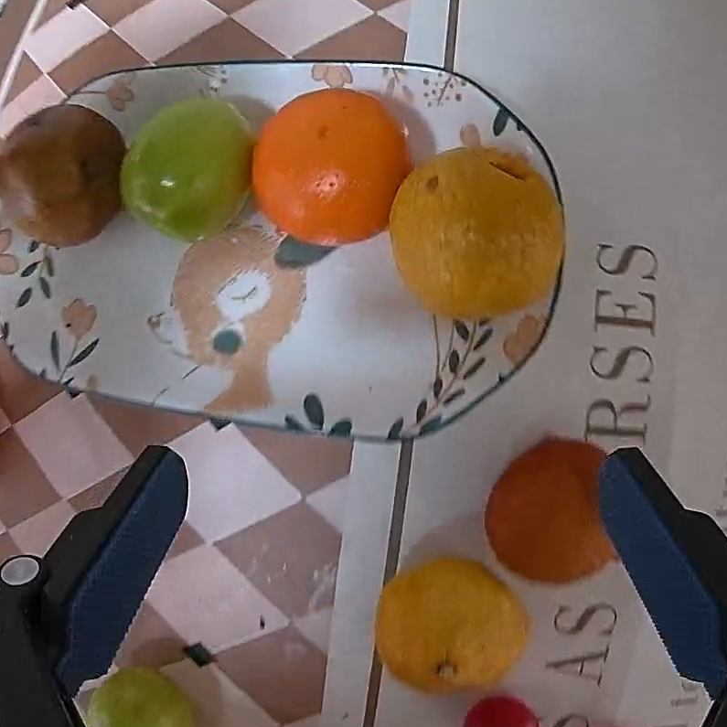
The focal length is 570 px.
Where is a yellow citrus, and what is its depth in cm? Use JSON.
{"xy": [475, 230], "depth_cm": 17.5}
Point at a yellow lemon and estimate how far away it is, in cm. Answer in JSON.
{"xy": [450, 625], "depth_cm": 16.6}
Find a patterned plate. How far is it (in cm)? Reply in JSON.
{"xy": [322, 336], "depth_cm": 23.3}
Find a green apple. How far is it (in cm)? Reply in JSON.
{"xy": [187, 166], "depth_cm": 20.5}
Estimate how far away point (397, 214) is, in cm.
18.9
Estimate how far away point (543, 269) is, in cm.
18.5
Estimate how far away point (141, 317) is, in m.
0.242
